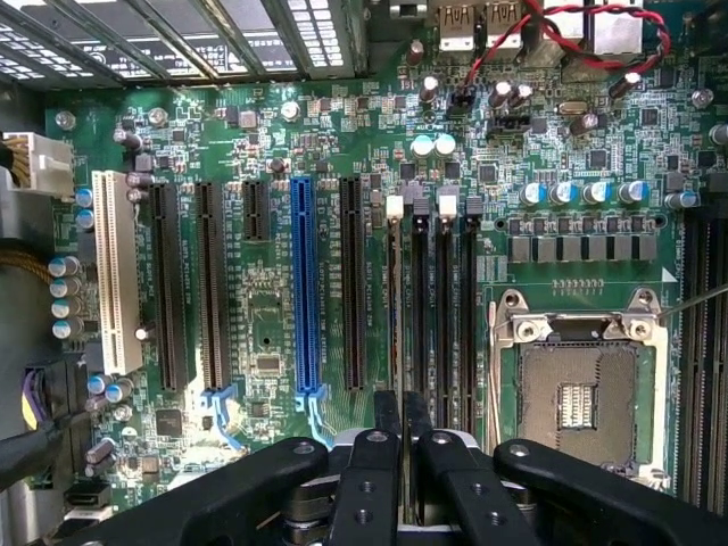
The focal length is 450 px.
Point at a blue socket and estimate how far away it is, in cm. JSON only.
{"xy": [304, 286], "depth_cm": 18.9}
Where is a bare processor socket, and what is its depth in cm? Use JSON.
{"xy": [577, 391], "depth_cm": 19.4}
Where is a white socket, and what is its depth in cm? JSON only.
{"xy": [110, 274], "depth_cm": 18.7}
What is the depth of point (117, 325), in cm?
18.7
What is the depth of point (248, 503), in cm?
8.7
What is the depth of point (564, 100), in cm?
18.5
